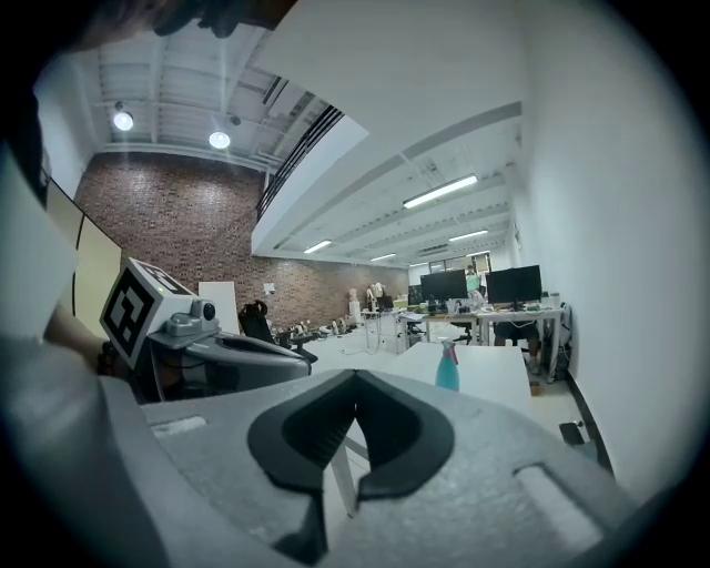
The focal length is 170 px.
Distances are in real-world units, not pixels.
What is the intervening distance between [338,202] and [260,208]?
290.3 centimetres

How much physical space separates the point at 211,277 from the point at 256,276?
3.816 ft

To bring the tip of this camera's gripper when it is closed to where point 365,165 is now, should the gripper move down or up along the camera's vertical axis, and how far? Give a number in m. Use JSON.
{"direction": "up", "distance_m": 1.350}

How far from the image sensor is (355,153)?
1.410m

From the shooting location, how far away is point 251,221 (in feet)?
13.454

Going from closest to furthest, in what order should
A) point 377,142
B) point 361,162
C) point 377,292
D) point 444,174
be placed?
point 377,142 < point 361,162 < point 444,174 < point 377,292

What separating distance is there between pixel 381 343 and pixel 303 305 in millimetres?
2785

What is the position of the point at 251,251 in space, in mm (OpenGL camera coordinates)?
(-2871, 905, -4067)

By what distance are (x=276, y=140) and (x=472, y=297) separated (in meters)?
5.860

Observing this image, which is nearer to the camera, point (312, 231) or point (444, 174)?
point (444, 174)

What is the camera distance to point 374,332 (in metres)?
4.380

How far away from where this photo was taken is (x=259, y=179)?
167.99 inches

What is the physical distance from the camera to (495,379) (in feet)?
1.492

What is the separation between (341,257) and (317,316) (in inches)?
90.73

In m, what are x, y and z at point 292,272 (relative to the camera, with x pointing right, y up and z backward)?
(-1.964, 0.370, -4.891)

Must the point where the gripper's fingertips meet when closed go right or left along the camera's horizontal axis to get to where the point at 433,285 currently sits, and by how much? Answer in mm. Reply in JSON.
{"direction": "right", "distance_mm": 1014}

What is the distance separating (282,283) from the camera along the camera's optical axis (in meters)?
4.622

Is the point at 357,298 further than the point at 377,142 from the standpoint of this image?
Yes

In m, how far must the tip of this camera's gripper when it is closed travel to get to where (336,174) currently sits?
2.076

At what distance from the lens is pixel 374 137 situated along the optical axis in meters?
1.215

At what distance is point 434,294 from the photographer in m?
2.094

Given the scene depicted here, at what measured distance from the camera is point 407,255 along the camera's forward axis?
6011 mm

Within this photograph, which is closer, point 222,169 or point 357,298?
point 222,169

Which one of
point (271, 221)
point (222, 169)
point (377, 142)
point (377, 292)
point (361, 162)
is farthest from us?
point (377, 292)

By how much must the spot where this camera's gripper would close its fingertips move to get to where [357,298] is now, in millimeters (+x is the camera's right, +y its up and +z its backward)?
(45, -532, -6581)

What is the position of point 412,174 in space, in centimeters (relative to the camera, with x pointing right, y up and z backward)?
(86.5, 171.9, -227.2)

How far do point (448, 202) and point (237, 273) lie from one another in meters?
5.112
